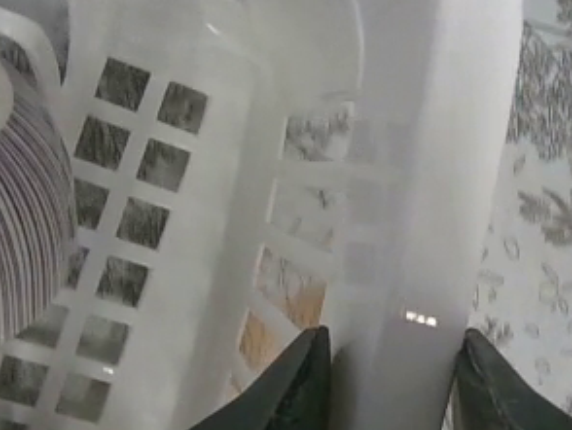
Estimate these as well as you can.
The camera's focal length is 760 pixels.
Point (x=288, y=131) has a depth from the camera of 11 inches.
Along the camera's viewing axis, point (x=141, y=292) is 11 inches out.
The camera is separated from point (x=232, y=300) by 11 inches.
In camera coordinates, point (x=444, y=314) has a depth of 5 inches.
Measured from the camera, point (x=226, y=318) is 11 inches away.
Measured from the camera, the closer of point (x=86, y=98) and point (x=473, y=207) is point (x=473, y=207).
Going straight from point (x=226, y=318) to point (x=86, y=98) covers 3 inches.
